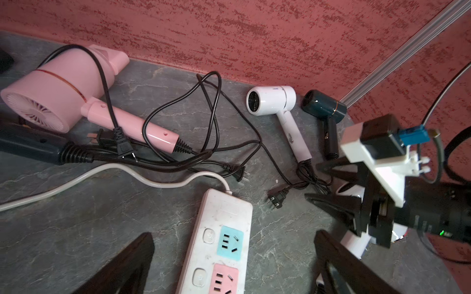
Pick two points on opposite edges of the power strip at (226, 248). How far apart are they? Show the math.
Real size ~ 8.0 cm
Opposite edges: (190, 239), (247, 254)
Size in pixels = sqrt((247 - 190)**2 + (254 - 239)**2) = 59 px
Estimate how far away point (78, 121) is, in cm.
25.4
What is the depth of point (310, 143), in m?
0.460
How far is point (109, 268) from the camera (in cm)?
6.8
